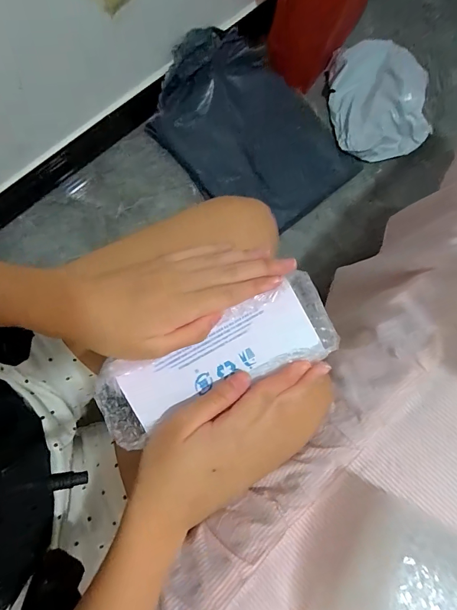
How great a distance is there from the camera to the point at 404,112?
0.870 m

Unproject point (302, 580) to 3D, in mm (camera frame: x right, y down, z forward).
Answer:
(68, 253, 333)

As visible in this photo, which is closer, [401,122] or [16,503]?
[16,503]

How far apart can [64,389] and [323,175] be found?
779mm

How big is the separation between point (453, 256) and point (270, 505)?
35.7cm

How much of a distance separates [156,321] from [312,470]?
9.27 inches

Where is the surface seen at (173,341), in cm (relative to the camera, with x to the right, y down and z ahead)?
(-3.8, 2.6, 25.3)

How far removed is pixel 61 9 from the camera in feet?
1.750

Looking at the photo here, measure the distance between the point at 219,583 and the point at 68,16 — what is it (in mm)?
772

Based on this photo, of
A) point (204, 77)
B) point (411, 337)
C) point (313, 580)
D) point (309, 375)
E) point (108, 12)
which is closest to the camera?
point (309, 375)

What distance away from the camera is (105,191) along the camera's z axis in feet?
2.820

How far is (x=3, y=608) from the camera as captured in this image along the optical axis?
0.318 m

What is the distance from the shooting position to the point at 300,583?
33.2 cm

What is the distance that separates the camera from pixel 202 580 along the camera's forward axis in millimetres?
346

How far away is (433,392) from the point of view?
1.202ft

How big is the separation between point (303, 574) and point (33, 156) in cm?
82.4

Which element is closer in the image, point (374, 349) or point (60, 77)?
point (374, 349)

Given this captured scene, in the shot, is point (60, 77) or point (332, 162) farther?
point (332, 162)

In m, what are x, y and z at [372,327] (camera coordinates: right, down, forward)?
(0.181, 0.028, 0.452)

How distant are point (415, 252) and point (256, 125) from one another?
557 millimetres

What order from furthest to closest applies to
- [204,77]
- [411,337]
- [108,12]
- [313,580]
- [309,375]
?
1. [204,77]
2. [108,12]
3. [411,337]
4. [313,580]
5. [309,375]

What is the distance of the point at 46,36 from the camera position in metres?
0.559

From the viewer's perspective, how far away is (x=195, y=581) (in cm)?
34.9
